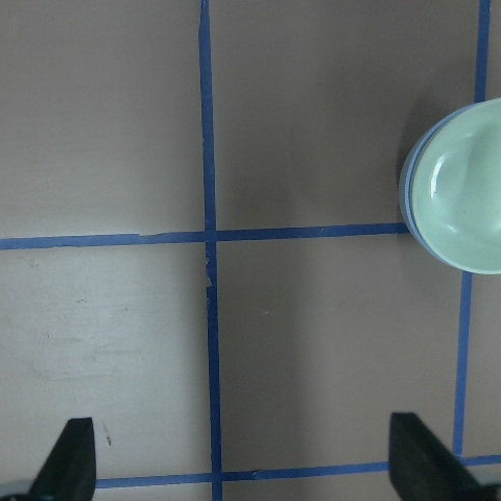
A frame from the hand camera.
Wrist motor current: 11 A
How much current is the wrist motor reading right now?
The wrist motor current reads 11 A.
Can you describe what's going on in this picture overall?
The camera looks down on a greyish surface divided into rectangles by blue lines. A round, pale green bowl with a bluish outside sits at the right edge, partly cut off. Two dark gripper tips poke in at the bottom corners.
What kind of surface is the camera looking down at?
It is a flat, plain greyish surface with some scuffs and small marks.
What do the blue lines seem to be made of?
Strips of blue tape
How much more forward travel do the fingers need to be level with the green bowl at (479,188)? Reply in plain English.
Roughly 0.278 meters.
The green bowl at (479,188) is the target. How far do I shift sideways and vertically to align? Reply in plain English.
Approximately 0.230 meters right and 0.083 meters up.
